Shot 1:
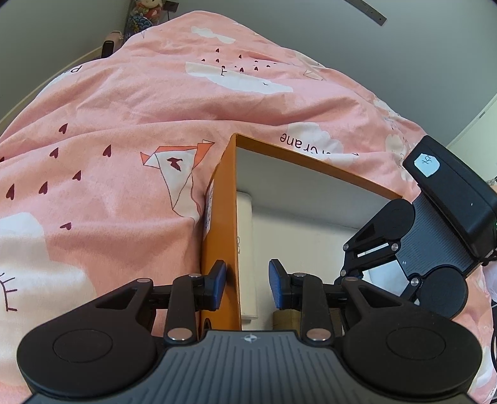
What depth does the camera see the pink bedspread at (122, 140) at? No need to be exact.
203 mm
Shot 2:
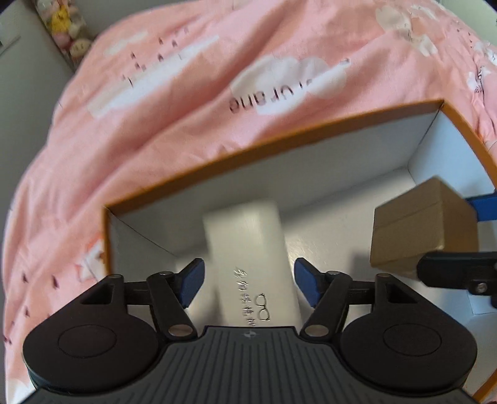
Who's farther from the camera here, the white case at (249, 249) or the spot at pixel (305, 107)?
The spot at pixel (305, 107)
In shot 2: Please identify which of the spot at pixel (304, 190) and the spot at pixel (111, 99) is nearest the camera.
The spot at pixel (304, 190)
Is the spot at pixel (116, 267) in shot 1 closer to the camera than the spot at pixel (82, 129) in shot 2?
Yes
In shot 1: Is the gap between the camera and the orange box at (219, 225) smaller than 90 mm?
No
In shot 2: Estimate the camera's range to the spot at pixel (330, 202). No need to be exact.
198 mm
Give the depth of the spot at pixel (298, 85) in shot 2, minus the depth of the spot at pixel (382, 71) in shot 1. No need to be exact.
-1008 mm
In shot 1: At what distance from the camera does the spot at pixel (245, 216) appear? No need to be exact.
254 mm
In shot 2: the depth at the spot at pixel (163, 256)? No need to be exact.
176 mm
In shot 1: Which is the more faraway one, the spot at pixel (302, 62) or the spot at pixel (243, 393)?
The spot at pixel (302, 62)
